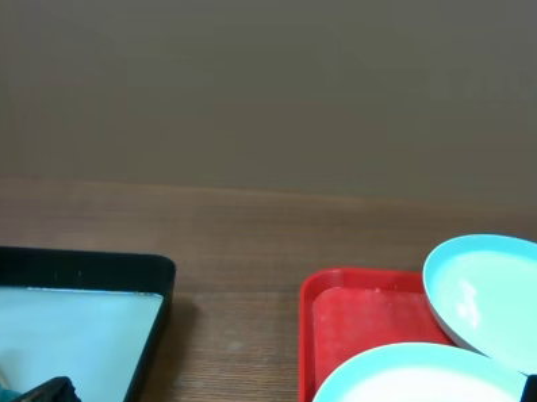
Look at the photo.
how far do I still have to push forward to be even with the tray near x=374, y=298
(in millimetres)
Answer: 276 millimetres
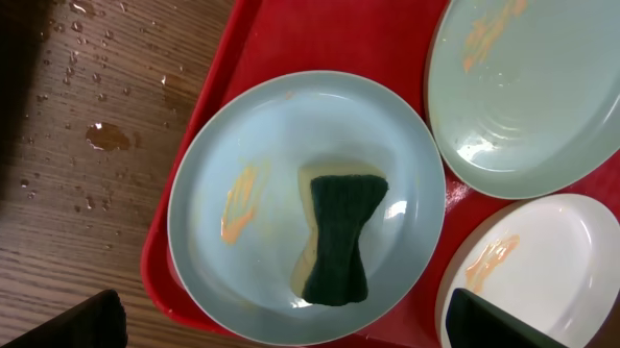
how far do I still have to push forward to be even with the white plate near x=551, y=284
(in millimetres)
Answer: 166 millimetres
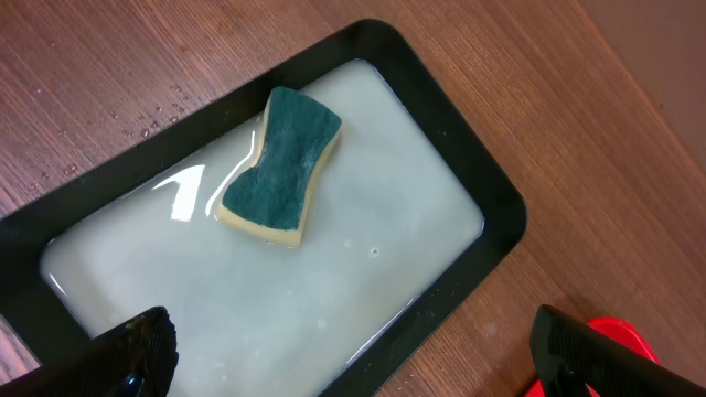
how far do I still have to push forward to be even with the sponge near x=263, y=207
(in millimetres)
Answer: 116 millimetres
